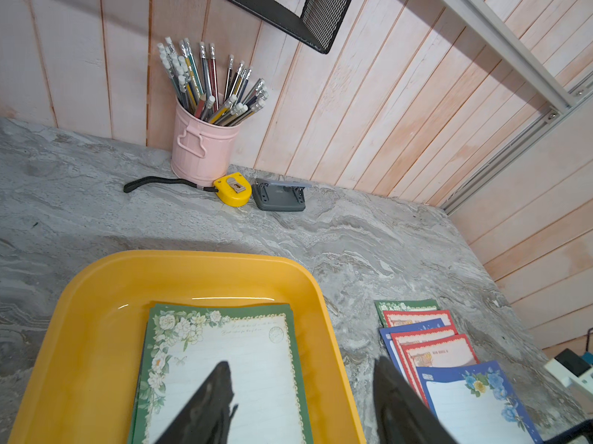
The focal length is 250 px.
For this image, is the surface at (383,14) less than 60 cm away from the camera? -> yes
distance camera the surface at (18,323)
Use a full sentence. -> From the viewpoint of this photo, the surface at (18,323) is 22.9 cm away.
What's the distance between the surface at (18,323) and the surface at (564,296)? Use a full sentence. -> The straight-line distance between the surface at (18,323) and the surface at (564,296) is 97.7 cm.
Can you measure the surface at (455,258) to the surface at (89,115)? Use a full sentence. -> The real-world distance between the surface at (455,258) and the surface at (89,115) is approximately 81.2 cm.
Is the gap between the camera and the surface at (89,115) smaller than 20 cm? -> no
Work out how far the surface at (455,258) is from the camera's viewpoint. Use a full sentence. -> From where the picture was taken, the surface at (455,258) is about 64.4 cm away.
